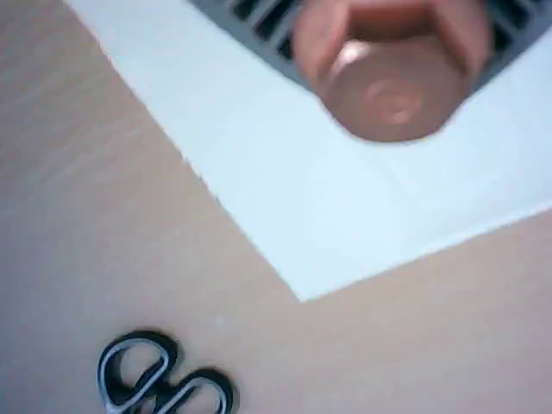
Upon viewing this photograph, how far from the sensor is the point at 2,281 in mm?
260

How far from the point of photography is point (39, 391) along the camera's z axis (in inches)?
10.21

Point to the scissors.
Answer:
(165, 379)

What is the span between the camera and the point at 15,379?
0.259 meters

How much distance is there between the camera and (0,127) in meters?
0.244
